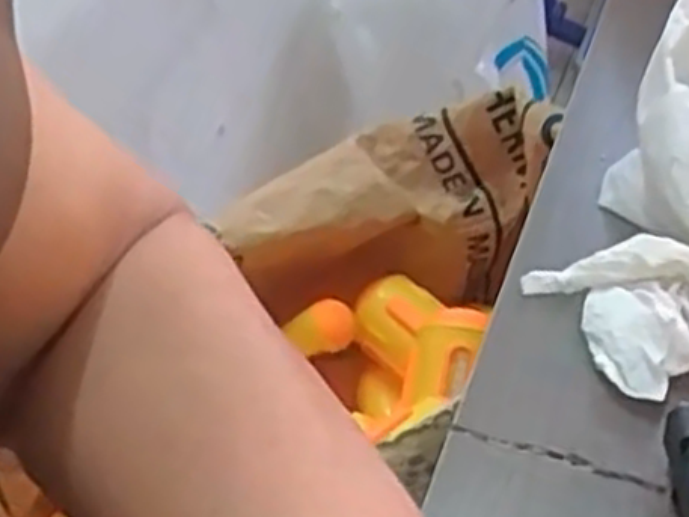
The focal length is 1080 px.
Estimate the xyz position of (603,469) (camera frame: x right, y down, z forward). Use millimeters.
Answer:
(76, 62, 314)

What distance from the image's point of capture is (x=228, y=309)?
0.279 meters

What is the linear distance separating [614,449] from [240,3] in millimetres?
1044

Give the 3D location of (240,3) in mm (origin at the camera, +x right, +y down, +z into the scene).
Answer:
(-121, -299, 1278)

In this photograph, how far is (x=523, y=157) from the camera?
29.85 inches

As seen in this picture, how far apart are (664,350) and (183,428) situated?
162mm

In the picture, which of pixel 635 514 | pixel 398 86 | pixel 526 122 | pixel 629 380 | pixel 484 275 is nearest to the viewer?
pixel 635 514

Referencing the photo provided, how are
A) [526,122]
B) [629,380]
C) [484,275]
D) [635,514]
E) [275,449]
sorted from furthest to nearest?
[484,275]
[526,122]
[629,380]
[635,514]
[275,449]

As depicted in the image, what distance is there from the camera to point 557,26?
204.6 cm

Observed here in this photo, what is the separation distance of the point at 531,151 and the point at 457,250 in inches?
3.71

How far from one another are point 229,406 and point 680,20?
256 millimetres

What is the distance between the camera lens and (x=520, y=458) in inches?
12.67

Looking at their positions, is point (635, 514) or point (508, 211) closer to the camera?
point (635, 514)

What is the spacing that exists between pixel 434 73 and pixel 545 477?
3.791ft

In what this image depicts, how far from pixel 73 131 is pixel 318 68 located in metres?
0.998

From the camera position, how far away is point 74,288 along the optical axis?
0.917ft

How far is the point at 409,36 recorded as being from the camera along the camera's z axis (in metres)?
1.401

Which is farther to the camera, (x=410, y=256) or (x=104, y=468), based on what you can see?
(x=410, y=256)

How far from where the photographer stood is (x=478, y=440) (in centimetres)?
32.8

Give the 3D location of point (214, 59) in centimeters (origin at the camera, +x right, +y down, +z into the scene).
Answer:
(-15.0, -23.3, 127.6)

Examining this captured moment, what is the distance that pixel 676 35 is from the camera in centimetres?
41.1

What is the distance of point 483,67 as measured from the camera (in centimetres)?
149.6
